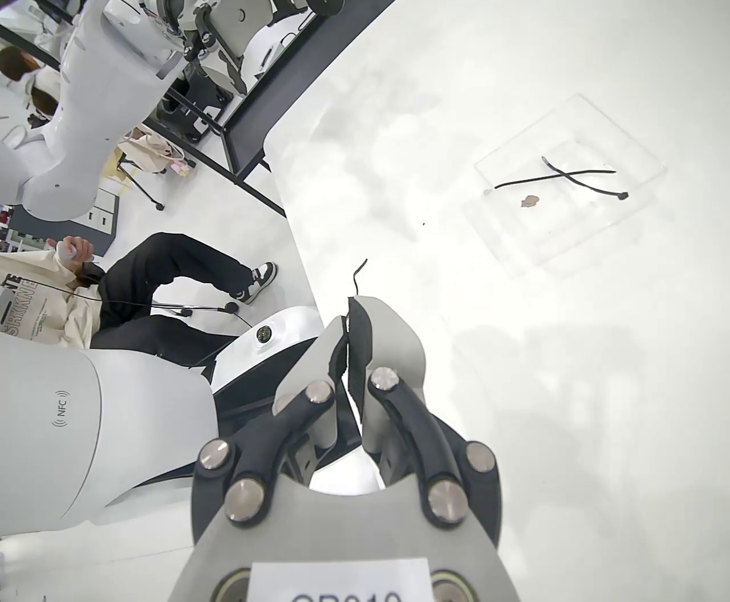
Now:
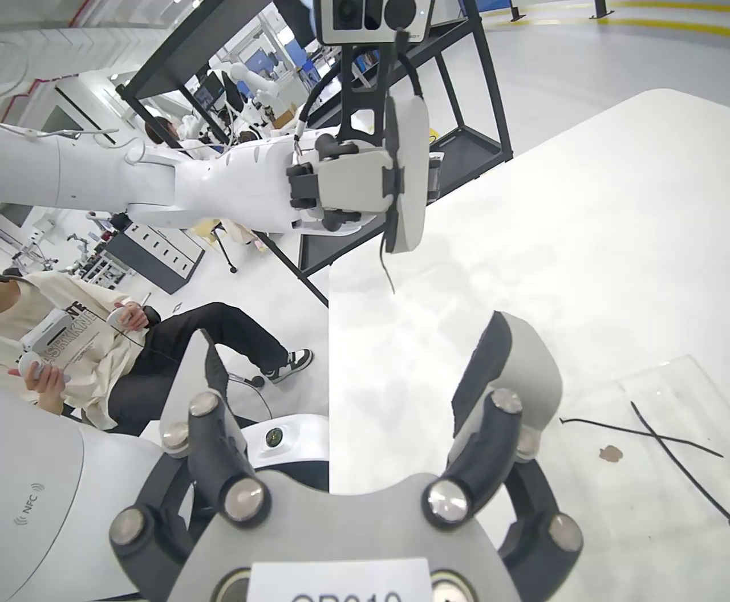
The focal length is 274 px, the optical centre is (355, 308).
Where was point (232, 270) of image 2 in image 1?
[159, 207]
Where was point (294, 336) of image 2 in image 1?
[252, 252]
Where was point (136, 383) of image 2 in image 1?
[111, 333]
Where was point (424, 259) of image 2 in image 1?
[355, 104]
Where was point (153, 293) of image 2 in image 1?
hidden
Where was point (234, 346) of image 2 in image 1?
[195, 276]
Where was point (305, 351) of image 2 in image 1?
[268, 264]
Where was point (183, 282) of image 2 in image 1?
[110, 238]
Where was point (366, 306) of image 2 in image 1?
[312, 168]
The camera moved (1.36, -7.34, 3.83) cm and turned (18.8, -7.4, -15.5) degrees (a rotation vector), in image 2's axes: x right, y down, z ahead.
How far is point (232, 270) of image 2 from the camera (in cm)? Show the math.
In image 1: (159, 207)
Lens distortion: too large to triangulate
Depth by eye ≈ 245.2 cm
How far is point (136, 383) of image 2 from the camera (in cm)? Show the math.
In image 1: (111, 333)
Lens distortion: too large to triangulate
Depth by eye ≈ 86.9 cm
